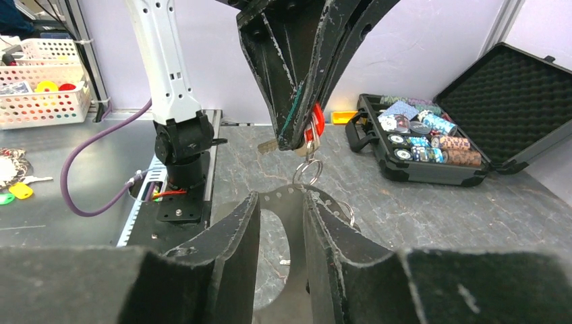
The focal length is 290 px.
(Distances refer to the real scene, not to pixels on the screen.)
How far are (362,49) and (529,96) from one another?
376 mm

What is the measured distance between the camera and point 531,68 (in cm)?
62.4

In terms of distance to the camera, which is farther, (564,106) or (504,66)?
(504,66)

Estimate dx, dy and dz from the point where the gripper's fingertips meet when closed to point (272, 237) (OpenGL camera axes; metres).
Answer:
(-0.017, -0.103, -0.315)

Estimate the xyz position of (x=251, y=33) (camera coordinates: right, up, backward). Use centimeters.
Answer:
(-2.0, 7.9, -17.7)

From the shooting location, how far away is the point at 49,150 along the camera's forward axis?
604mm

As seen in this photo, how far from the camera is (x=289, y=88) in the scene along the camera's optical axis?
173 mm

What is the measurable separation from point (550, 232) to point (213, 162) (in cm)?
64.2

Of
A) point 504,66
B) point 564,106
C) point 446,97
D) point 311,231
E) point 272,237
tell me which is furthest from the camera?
point 446,97

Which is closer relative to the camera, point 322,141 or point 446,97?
point 322,141

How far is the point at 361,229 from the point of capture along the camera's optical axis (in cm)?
49.0

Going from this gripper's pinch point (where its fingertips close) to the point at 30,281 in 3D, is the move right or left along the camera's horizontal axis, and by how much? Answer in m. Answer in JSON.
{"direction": "left", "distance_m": 0.026}

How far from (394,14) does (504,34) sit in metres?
0.297

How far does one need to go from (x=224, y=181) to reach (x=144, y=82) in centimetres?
37.5

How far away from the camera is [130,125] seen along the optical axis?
70.5cm

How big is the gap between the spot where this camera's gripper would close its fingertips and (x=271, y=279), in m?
0.295

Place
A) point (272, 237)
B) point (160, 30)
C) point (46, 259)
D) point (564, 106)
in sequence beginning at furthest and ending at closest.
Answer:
point (564, 106) > point (272, 237) > point (160, 30) > point (46, 259)

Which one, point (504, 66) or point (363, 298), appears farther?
point (504, 66)

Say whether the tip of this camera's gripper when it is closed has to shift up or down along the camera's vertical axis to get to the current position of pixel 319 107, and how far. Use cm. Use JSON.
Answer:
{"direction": "up", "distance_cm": 4.9}

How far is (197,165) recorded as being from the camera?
514 mm

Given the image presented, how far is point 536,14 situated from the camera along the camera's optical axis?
0.662 metres

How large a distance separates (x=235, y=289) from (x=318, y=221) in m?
0.040

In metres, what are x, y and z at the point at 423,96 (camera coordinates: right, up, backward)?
(0.410, 0.196, -0.854)

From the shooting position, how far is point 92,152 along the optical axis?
2.000 ft

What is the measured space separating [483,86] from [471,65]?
131 millimetres

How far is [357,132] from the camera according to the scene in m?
0.714

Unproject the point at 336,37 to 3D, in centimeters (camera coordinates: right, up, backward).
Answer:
(2.7, 6.5, -15.0)
